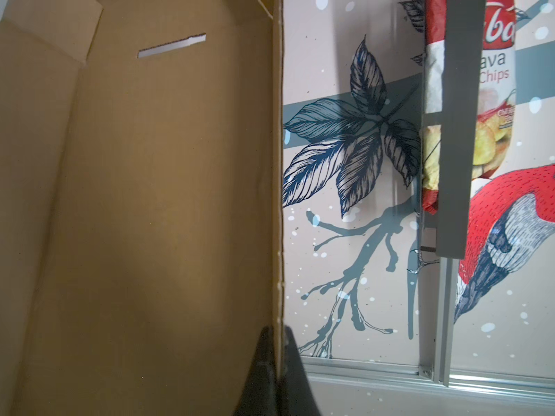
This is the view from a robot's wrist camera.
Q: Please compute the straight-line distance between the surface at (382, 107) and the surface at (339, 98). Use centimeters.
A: ~8.7 centimeters
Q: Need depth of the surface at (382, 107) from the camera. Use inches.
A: ~18.1 inches
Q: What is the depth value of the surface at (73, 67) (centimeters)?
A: ~17.7 centimeters
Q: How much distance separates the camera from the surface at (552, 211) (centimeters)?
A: ~45.0 centimeters
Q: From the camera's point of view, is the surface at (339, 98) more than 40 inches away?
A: No
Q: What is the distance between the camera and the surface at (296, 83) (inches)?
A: ~18.8 inches
